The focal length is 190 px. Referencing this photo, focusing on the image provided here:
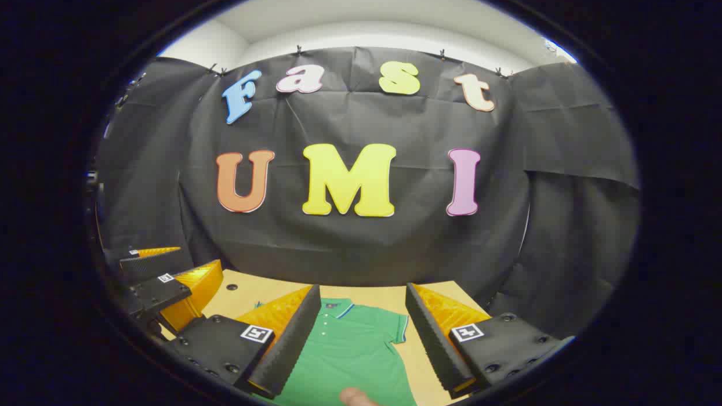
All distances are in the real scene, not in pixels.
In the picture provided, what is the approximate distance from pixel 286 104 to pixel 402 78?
0.57 metres

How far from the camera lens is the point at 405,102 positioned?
0.71 metres

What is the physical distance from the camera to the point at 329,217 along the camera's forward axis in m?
0.72

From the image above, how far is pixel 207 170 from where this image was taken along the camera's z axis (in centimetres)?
65.5

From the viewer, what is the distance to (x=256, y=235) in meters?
0.70

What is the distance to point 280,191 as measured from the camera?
711 millimetres

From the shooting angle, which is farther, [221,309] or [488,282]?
[488,282]

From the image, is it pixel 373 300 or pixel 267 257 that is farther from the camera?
pixel 267 257

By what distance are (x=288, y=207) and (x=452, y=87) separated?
1.04 meters

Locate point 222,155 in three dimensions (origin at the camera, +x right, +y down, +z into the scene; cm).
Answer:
(-63.9, -25.7, 66.6)

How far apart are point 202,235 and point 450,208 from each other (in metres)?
1.17

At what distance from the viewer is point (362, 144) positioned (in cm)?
71.0

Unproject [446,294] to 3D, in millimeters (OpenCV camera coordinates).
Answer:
(359, 432, 633)

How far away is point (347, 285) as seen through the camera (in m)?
0.76

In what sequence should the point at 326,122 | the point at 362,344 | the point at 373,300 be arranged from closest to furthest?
the point at 362,344, the point at 373,300, the point at 326,122

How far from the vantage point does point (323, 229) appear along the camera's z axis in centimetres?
71.6

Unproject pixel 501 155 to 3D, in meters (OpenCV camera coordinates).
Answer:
(0.697, -0.271, 0.705)

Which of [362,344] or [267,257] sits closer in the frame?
[362,344]

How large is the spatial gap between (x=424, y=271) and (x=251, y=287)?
0.76m

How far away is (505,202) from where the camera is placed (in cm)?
71.6

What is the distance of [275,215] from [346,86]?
725mm

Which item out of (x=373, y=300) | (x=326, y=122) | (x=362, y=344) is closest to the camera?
(x=362, y=344)

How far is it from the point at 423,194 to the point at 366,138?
13.31 inches
